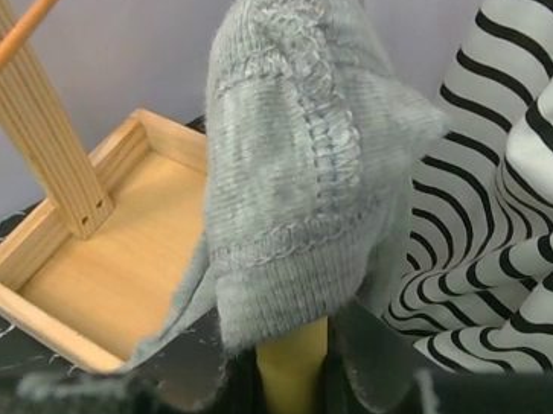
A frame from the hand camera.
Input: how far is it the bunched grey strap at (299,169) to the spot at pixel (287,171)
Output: Around 0.2 cm
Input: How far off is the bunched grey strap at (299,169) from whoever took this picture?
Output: Around 8.5 cm
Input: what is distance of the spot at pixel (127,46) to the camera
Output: Around 59.5 cm
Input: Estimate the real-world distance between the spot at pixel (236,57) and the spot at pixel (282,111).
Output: Around 1.0 cm
